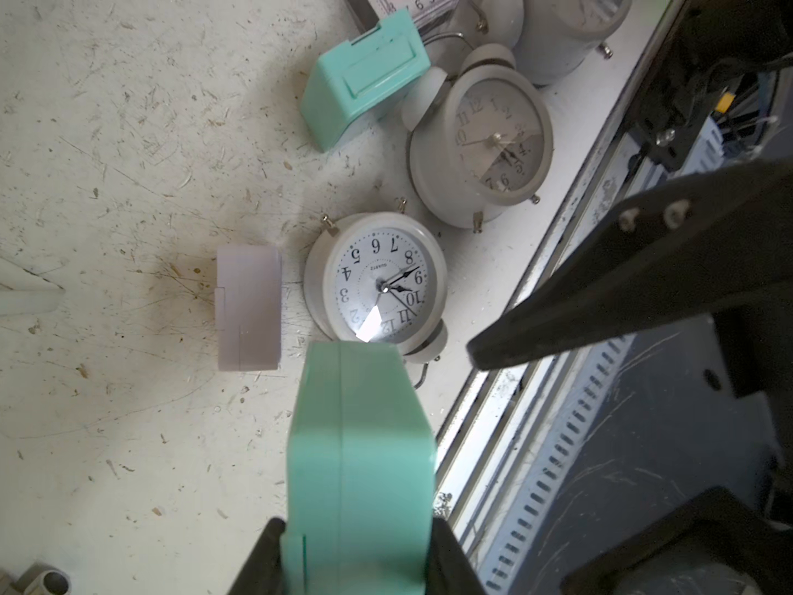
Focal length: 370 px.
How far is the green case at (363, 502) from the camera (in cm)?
7.5
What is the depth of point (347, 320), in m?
0.220
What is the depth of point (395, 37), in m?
0.190
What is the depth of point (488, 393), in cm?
29.3
